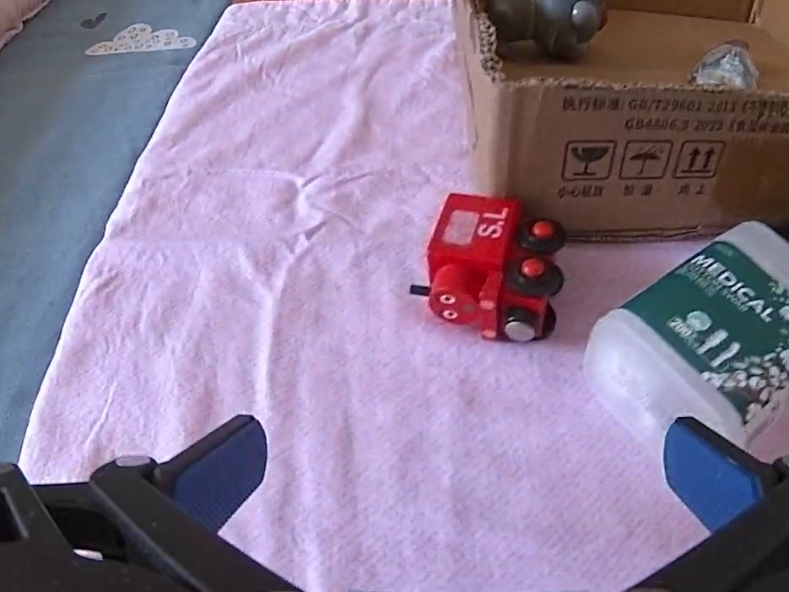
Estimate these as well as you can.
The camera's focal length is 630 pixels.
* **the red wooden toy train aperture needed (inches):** 2.0
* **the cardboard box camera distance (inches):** 9.1
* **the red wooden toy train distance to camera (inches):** 8.8
